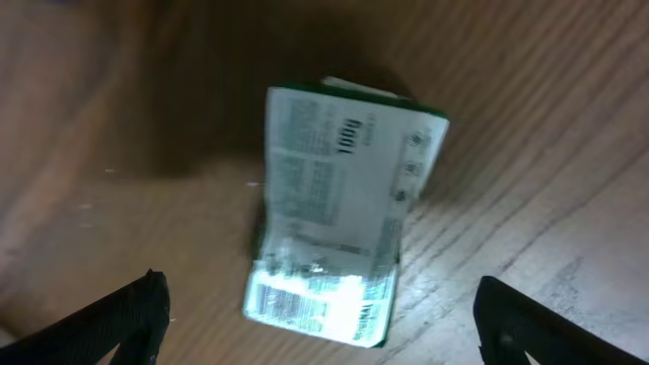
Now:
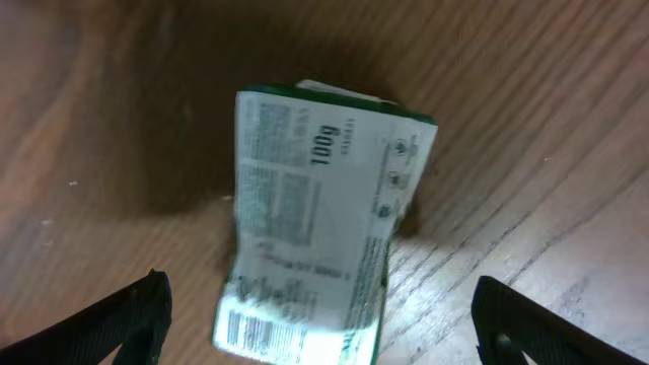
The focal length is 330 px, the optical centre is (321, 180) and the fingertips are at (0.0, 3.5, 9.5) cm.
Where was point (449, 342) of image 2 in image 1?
[454, 316]
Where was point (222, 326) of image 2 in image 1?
[252, 298]
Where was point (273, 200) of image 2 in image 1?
[302, 185]
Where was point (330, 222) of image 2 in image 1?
[352, 205]
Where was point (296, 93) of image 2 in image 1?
[323, 90]
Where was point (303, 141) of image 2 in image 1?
[330, 133]
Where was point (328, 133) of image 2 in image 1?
[352, 126]
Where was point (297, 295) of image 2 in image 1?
[322, 270]
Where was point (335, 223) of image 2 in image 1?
[357, 206]
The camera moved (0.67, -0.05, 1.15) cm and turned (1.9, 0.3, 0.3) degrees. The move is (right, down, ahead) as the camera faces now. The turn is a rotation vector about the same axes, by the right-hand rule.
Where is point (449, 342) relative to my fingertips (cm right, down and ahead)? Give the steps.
In image 1: (454, 316)
Lens distortion: small
Corrected for the turn = (454, 316) rotated by (-1.9, -0.3, -0.3) degrees = (455, 328)
Parallax in y = 328 - 342 = -14 px
Pixels from centre = 328 - 180 = 148 px
Depth = (focal length * move down - pixels from centre * move ahead) / parallax = (330 * (-0.05) - 148 * 1.15) / (-14) = (-16.5 - 170.2) / (-14) = -186.7 / (-14) = 13.3 cm
Right of the camera = (x - centre x) * depth / focal length = (449 - 321) * 13.3 / 330 = 5.2 cm
Down from the camera = (y - centre y) * depth / focal length = (342 - 180) * 13.3 / 330 = 6.5 cm
Offset = (right, down, depth) - fingertips = (5.2, 6.5, 13.3) - (0.0, 3.5, 9.5) = (5.2, 3.0, 3.8) cm
Would closing now pinch that exact spot? no
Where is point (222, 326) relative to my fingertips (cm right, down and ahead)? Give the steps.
In image 1: (252, 298)
Lens distortion: small
Corrected for the turn = (252, 298) rotated by (-1.9, -0.3, -0.3) degrees = (250, 311)
Parallax in x = 250 - 222 = 28 px
Pixels from centre = 250 - 321 = -71 px
Depth = (focal length * move right - pixels from centre * move ahead) / parallax = (330 * 0.67 - (-71) * 1.15) / 28 = (221.1 - (-81.65)) / 28 = 302.75 / 28 = 10.8 cm
Right of the camera = (x - centre x) * depth / focal length = (222 - 321) * 10.8 / 330 = -3.2 cm
Down from the camera = (y - centre y) * depth / focal length = (326 - 180) * 10.8 / 330 = 4.8 cm
Offset = (right, down, depth) - fingertips = (-3.2, 4.8, 10.8) - (0.0, 3.5, 9.5) = (-3.2, 1.3, 1.3) cm
Would closing now pinch that exact spot? maybe
